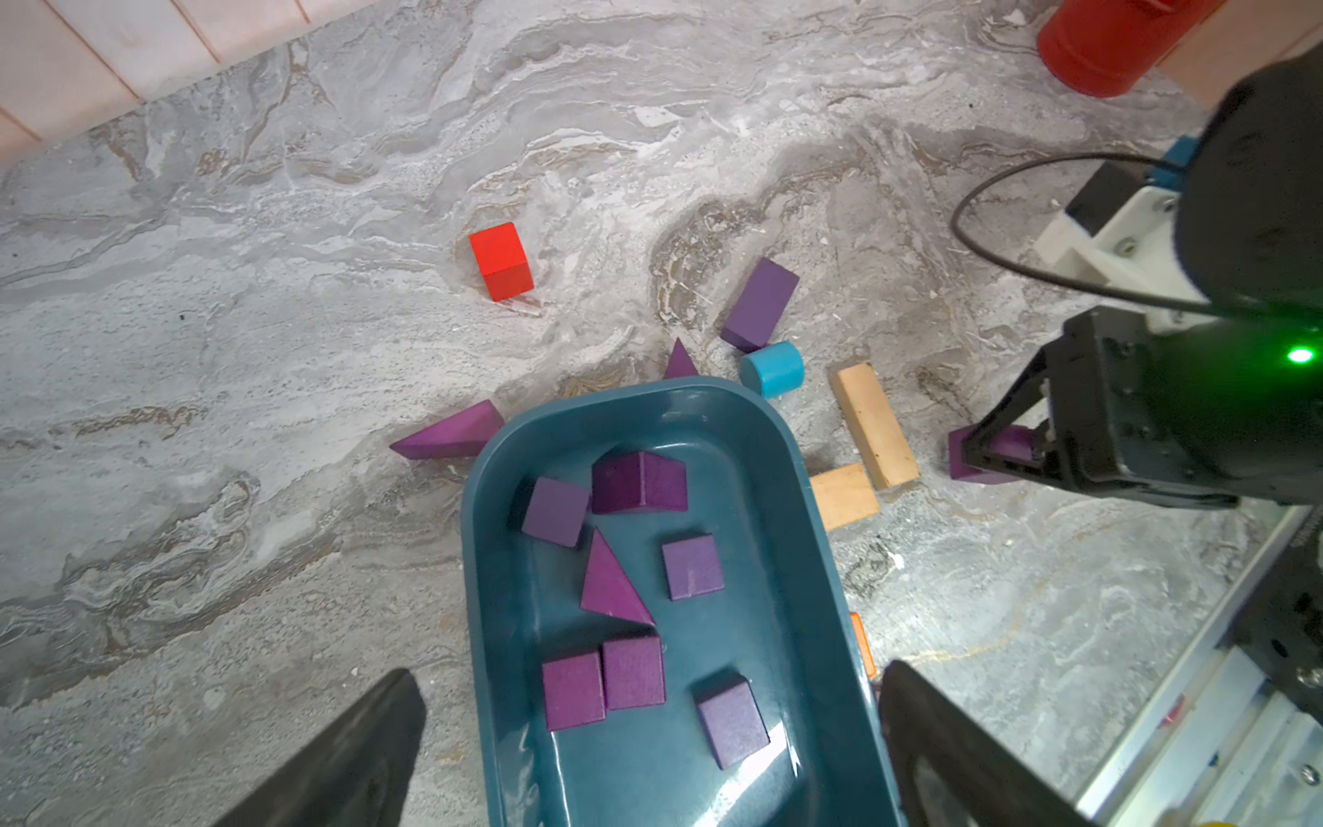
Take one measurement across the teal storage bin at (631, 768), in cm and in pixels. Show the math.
Physical size: about 16.2 cm
Edges: (471, 640), (842, 596)
Size in pixels = sqrt((842 - 471)^2 + (640 - 596)^2) = 374 px
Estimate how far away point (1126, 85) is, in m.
0.39
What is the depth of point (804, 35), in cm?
39.2
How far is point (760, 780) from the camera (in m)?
0.24
